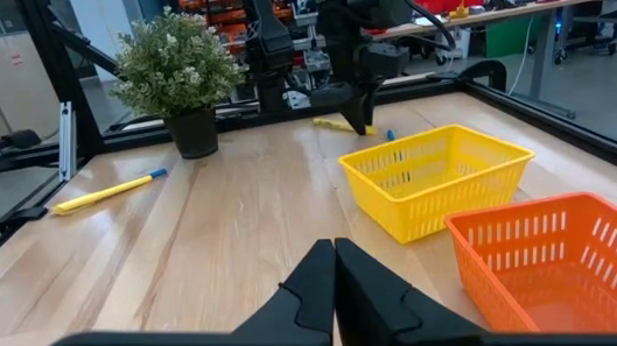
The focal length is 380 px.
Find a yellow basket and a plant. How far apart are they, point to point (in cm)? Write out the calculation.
Yellow basket: pixel (444, 171), depth ~ 43.6 cm
Plant: pixel (180, 70), depth ~ 52.9 cm
Difference in the image plane ~ 36.7 cm
Depth difference = 52.9 - 43.6 = 9.3 cm
Straight-line distance = sqrt(difference in the image plane**2 + depth difference**2) = sqrt(36.7**2 + 9.3**2) = 37.9 cm
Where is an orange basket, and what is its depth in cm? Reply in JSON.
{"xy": [561, 259], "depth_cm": 28.6}
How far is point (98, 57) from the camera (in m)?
0.652
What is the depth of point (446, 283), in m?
0.295
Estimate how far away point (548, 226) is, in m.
0.279
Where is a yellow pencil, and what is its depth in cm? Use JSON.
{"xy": [68, 206], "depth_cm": 50.6}
